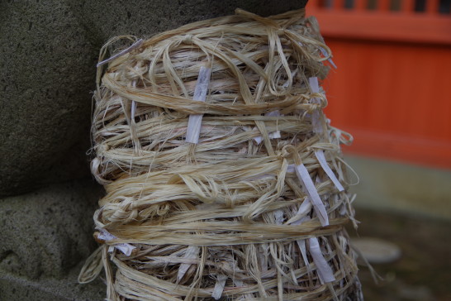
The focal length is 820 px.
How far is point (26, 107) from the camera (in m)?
0.885
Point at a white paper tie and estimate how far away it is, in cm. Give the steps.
Location: (199, 97)
Endpoints: (191, 142), (205, 67)
Size in pixels = sqrt((205 - 191)**2 + (142 - 67)**2) = 76 px
Real size ~ 7.0 cm
Depth = focal length * real size / size in pixels = 820 * 7.0 / 76 = 75.5 cm
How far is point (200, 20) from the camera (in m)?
0.783
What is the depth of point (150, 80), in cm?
76.2
